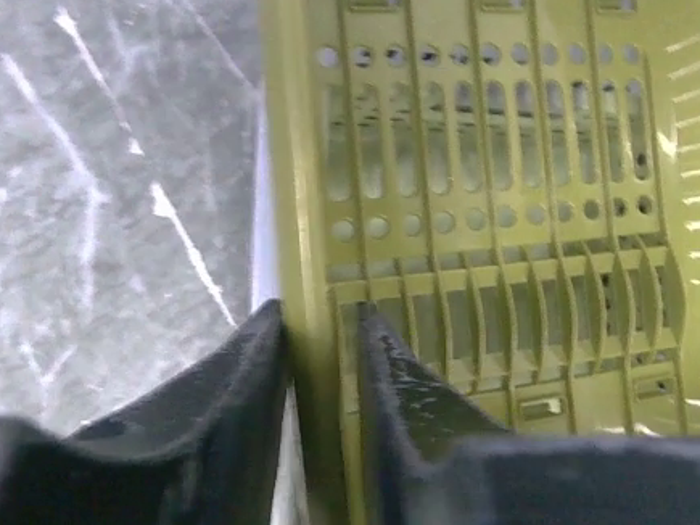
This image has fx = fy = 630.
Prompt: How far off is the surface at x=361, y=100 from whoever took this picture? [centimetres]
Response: 27.9 centimetres.

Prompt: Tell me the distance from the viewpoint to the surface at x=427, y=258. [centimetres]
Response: 28.8 centimetres.

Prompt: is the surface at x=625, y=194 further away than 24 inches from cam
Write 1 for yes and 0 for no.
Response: 0

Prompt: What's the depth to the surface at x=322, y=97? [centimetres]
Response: 27.5 centimetres.

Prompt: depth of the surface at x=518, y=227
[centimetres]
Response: 29.9 centimetres.

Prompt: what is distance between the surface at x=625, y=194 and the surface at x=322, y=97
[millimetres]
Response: 158 millimetres.

